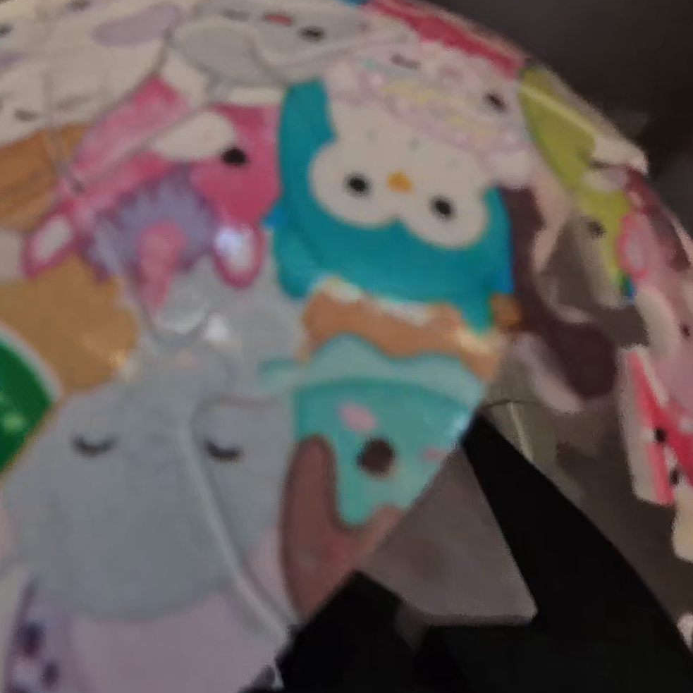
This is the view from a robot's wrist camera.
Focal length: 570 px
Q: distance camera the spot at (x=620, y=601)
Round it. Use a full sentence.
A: Relative to the camera, the spot at (x=620, y=601) sits at a depth of 3 inches.
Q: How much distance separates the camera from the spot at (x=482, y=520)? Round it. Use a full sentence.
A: From the lens, the spot at (x=482, y=520) is about 3 inches away.
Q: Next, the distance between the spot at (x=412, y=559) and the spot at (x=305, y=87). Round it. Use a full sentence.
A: The distance of the spot at (x=412, y=559) from the spot at (x=305, y=87) is about 2 inches.
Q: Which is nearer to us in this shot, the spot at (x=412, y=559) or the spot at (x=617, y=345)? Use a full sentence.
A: Of the two, the spot at (x=412, y=559) and the spot at (x=617, y=345), the one nearest the camera is the spot at (x=617, y=345).
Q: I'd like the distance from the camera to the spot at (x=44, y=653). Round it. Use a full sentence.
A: The range from the camera to the spot at (x=44, y=653) is 1 inch.
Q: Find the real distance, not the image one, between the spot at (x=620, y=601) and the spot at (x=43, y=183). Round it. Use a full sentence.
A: A string stretched from the spot at (x=620, y=601) to the spot at (x=43, y=183) would measure 3 inches.
